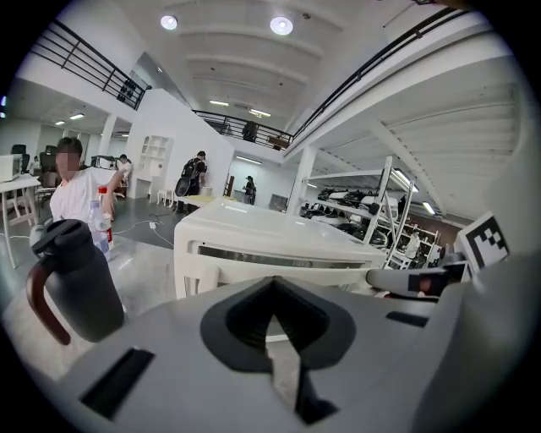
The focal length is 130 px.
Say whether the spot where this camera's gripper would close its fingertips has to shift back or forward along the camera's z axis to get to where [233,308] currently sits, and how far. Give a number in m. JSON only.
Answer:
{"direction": "back", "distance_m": 0.048}

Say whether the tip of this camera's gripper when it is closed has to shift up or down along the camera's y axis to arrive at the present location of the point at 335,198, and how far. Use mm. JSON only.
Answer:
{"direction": "up", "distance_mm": 271}

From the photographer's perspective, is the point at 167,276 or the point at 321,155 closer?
the point at 167,276

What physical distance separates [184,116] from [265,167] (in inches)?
131.00

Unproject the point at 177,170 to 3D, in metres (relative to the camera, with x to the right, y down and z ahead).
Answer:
(-2.472, -1.175, 2.829)

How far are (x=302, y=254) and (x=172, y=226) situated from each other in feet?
8.675

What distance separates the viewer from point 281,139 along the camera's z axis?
4.590m

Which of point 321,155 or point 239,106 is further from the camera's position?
point 239,106

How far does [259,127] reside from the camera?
4.481m

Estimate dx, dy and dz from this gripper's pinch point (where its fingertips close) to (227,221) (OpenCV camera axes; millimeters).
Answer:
(-65, -45, 55)

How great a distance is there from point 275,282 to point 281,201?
5290mm

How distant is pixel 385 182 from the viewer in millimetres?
852

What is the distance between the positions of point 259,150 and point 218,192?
236.7cm

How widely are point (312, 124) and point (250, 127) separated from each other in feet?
9.697

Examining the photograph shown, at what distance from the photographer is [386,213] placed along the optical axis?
96.9cm

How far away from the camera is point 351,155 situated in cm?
271.4

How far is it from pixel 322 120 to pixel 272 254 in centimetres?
267.5

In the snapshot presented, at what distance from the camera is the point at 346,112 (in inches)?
52.86

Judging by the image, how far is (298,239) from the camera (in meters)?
0.177

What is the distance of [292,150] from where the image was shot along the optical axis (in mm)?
3701

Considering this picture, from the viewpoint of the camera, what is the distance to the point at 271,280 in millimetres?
99

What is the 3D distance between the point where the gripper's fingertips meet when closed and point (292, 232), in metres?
0.099

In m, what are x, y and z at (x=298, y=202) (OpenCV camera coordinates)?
(0.632, -0.270, 2.776)

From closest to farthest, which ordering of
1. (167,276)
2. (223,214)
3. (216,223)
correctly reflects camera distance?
1. (216,223)
2. (223,214)
3. (167,276)

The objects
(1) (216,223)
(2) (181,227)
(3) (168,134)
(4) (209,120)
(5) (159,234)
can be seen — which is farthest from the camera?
(4) (209,120)

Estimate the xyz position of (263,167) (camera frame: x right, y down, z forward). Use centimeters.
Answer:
(-28.7, -190.2, 497.3)

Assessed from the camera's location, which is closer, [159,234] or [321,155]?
[159,234]
